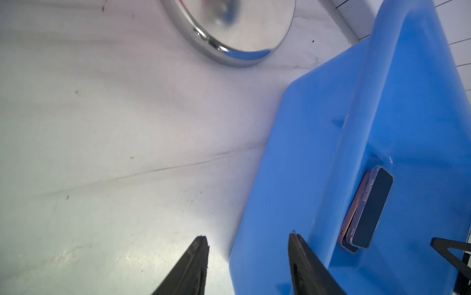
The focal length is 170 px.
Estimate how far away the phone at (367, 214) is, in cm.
29.1
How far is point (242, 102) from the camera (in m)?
0.19
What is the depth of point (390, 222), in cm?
30.4
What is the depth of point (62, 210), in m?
0.13
